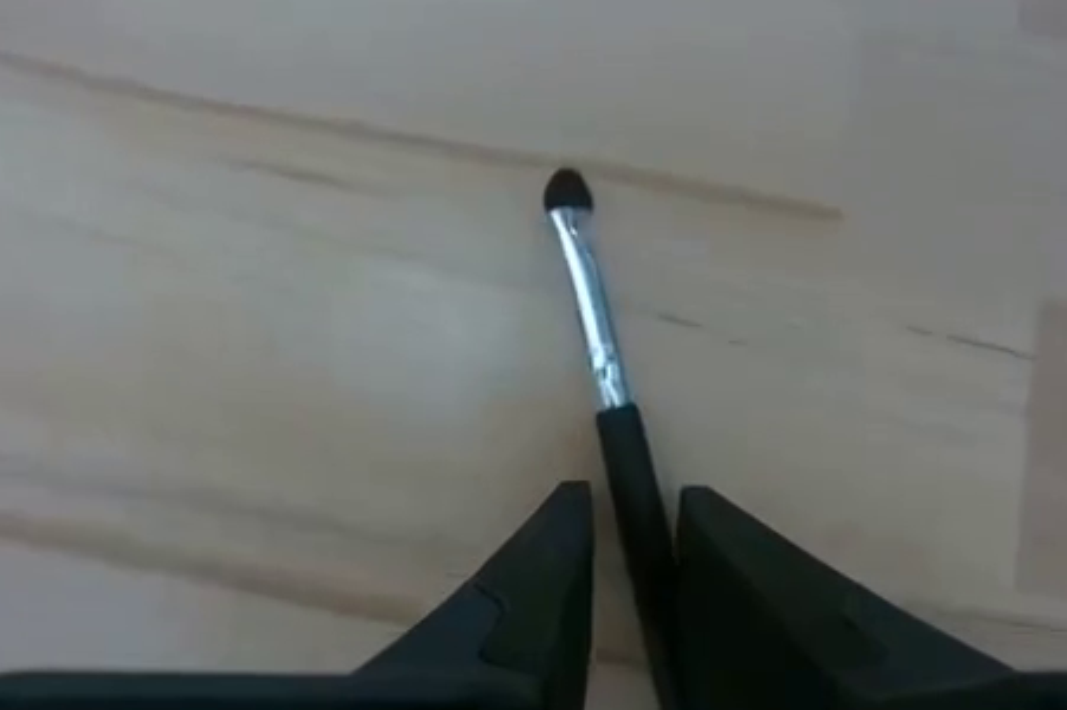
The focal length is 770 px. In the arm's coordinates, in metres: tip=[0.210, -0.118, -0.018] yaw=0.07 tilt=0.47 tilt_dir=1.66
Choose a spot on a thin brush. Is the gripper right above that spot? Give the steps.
Thin brush: at (595, 339)
Going straight down, the gripper lands at: (634, 509)
Offset right in the picture ≈ -0.006 m
Offset up in the picture ≈ 0.025 m
Picture right, in the arm's axes = (cos(yaw), sin(yaw)) = (cos(0.07), sin(0.07)) = (0.998, 0.070)
Picture up, in the arm's axes = (-sin(yaw), cos(yaw)) = (-0.070, 0.998)
Move = offset right * picture right + offset up * picture up = -0.006 * (0.998, 0.070) + 0.025 * (-0.070, 0.998) = (-0.008, 0.025) m
Target = tip + move = (0.210, -0.118) + (-0.008, 0.025) = (0.202, -0.093) m
Length of the move = sqrt((-0.008)^2 + 0.025^2) = 0.026 m
Lined up (within 0.02 m)? 0.026 >= 0.02, so no
